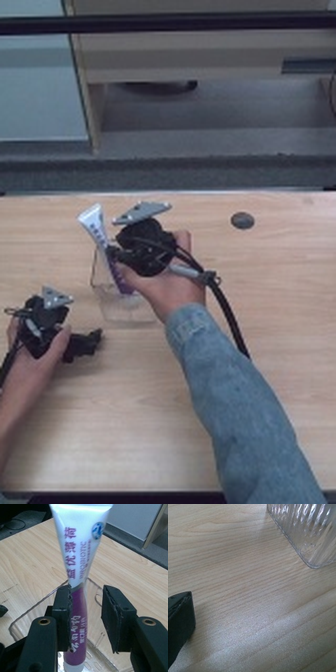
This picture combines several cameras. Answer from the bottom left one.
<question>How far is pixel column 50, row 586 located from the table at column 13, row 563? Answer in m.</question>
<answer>0.108 m.</answer>
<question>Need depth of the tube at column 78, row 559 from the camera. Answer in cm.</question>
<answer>11.6 cm.</answer>
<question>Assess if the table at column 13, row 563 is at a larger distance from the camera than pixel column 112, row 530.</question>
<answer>No.</answer>
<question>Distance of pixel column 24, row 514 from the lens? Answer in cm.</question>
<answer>157.3 cm.</answer>
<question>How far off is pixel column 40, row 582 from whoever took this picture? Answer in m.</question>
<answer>0.297 m.</answer>
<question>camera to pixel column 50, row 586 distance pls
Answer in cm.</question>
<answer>29.3 cm.</answer>
